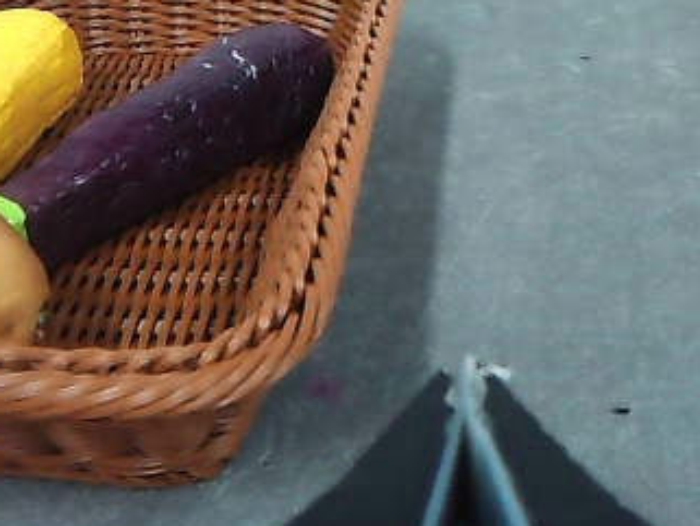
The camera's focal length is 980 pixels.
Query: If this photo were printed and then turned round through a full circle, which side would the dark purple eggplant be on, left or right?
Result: Left
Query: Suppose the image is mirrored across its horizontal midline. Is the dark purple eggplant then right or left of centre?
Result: Left
